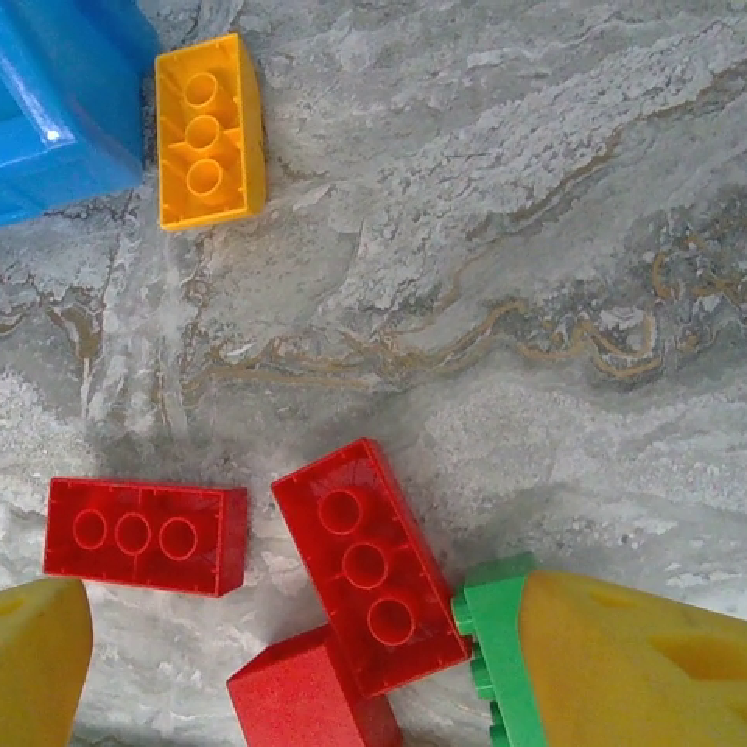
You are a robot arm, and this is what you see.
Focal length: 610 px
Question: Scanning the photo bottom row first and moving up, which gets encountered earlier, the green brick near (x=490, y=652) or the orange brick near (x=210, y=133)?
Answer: the green brick

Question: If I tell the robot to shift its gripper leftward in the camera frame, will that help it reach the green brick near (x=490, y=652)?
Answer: no

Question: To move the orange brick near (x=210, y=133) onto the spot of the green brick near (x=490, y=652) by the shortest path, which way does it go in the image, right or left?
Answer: right

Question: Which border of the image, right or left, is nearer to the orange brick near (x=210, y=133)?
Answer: left

